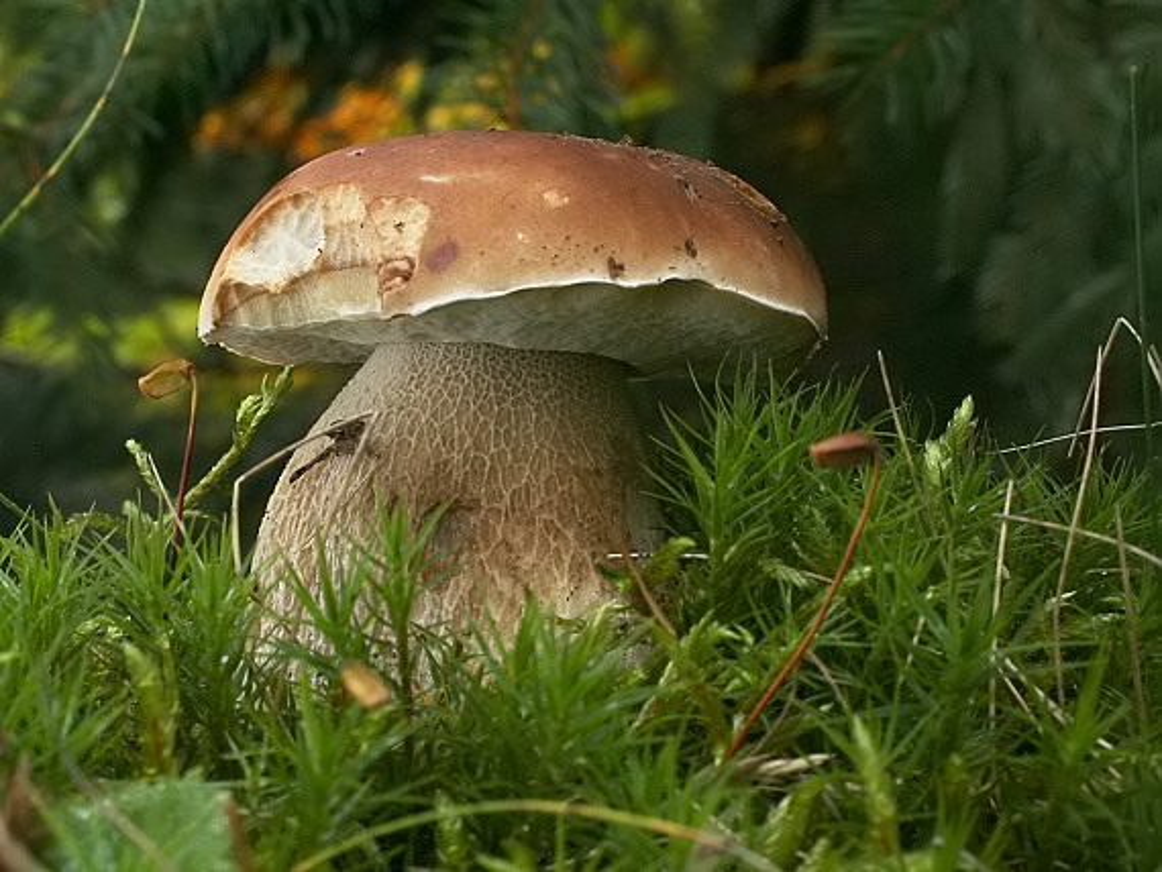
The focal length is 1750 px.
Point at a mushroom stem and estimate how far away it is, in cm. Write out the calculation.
Location: (476, 465)
Edges: (272, 498), (643, 465)
Size in pixels = √((643 - 272)² + (498 - 465)²) = 372 px
Actual size ≈ 6.4 cm
Distance from the camera = focal length · actual size / size in pixels = 1750 · 6.4 / 372 = 30.1 cm
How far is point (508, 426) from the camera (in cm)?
30.1
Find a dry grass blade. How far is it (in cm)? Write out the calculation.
Location: (1075, 522)
Edges: (1059, 701), (1112, 339)
Size in pixels = √((1112 - 1059)² + (701 - 339)²) = 366 px
Actual size ≈ 5.0 cm
Distance from the camera = focal length · actual size / size in pixels = 1750 · 5.0 / 366 = 23.9 cm
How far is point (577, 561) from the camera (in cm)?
29.0
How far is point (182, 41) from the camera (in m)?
0.358
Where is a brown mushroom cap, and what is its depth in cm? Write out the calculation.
Location: (516, 255)
Edges: (223, 255), (810, 261)
Size in pixels = √((810 - 223)² + (261 - 255)²) = 587 px
Actual size ≈ 9.3 cm
Distance from the camera = focal length · actual size / size in pixels = 1750 · 9.3 / 587 = 27.7 cm
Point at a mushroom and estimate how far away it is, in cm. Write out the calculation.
Location: (498, 345)
Edges: (272, 498), (791, 235)
Size in pixels = √((791 - 272)² + (498 - 235)²) = 582 px
Actual size ≈ 9.5 cm
Distance from the camera = focal length · actual size / size in pixels = 1750 · 9.5 / 582 = 28.6 cm
